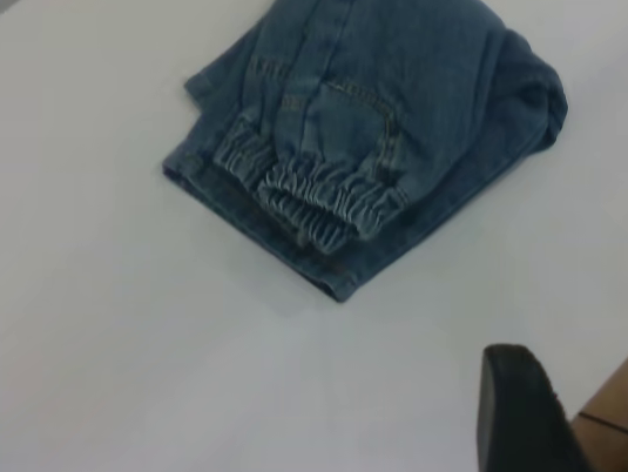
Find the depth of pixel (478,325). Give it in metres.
0.521 m

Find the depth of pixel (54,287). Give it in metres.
0.545 m

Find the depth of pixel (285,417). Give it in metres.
0.502 m

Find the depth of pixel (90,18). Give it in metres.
0.640 m

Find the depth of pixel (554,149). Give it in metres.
0.575 m

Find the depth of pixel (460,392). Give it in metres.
0.504 m

